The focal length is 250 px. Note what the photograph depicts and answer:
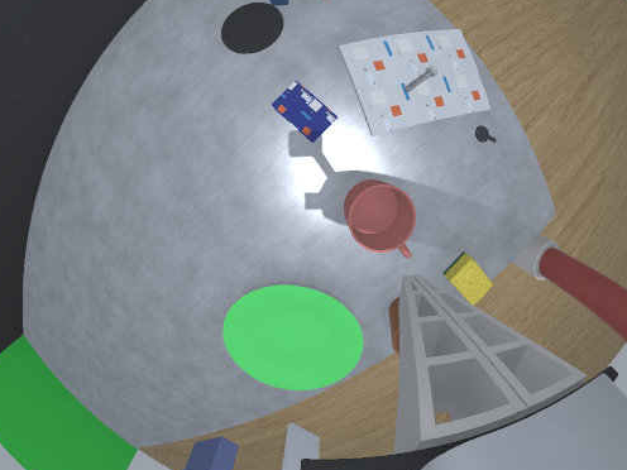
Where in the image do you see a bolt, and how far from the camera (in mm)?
(421, 78), 292 mm

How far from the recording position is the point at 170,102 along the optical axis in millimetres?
334

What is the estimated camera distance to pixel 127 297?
449mm

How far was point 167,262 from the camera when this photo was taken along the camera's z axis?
1.364 feet

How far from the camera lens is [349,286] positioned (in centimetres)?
41.2

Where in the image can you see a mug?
(379, 216)

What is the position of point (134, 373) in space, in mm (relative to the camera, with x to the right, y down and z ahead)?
(-525, 404, 532)

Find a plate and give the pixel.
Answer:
(292, 337)

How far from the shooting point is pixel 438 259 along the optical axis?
1.287 ft

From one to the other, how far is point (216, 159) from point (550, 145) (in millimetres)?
1578

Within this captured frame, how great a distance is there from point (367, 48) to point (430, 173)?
213mm

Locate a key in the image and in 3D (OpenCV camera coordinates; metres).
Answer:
(483, 134), at (0.277, -0.164, 0.325)

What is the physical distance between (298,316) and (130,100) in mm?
505

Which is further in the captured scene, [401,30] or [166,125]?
[166,125]

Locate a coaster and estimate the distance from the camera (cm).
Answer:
(252, 28), 29.3 cm

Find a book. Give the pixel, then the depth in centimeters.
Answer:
(401, 66), 29.8 centimeters

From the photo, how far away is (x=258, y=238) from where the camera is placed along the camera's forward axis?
15.52 inches

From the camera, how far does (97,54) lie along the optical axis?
287 mm

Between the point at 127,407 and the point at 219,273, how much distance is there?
32.60 inches

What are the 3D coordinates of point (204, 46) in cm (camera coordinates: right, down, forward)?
(-17.8, -30.8, 30.5)

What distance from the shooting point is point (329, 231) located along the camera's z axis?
38.6 cm

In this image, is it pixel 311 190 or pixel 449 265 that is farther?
pixel 449 265

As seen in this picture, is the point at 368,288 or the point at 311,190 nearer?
the point at 311,190
